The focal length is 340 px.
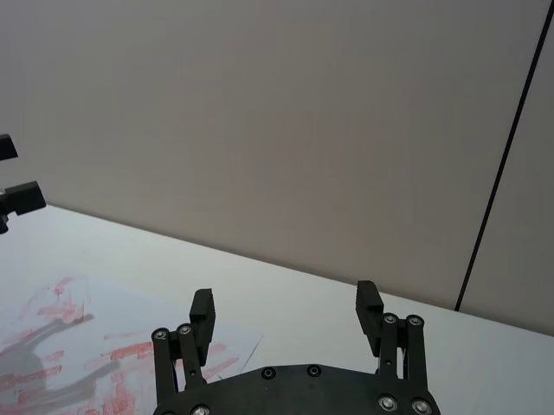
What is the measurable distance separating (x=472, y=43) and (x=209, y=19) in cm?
30.5

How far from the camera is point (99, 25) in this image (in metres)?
0.469

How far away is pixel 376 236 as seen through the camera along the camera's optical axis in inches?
17.37

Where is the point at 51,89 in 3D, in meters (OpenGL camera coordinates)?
(-0.358, 0.186, -0.529)

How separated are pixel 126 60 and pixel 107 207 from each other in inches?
9.44

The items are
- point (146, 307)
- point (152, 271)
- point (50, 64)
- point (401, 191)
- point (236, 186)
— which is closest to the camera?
point (146, 307)

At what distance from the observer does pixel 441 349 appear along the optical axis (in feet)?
1.147

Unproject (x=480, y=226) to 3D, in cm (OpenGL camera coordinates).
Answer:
(23.9, -2.3, -39.9)

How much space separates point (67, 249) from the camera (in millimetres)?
479

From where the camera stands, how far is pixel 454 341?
0.361m

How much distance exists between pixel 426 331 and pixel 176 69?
45.0cm

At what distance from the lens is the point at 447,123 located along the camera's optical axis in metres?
0.376

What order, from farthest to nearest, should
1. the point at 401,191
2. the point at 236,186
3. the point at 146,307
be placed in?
the point at 236,186
the point at 401,191
the point at 146,307

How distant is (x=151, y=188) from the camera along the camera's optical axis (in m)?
0.530

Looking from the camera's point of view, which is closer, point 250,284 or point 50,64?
point 250,284

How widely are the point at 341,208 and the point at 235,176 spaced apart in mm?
154

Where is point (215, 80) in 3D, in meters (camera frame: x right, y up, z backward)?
(-0.084, 0.167, -0.446)

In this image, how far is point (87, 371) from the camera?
0.308 m

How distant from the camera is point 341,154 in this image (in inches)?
16.64

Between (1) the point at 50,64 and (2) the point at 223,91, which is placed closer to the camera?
(2) the point at 223,91

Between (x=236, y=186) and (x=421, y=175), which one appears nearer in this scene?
(x=421, y=175)

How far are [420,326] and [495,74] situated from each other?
0.319 metres

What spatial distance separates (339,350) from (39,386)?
27.5cm
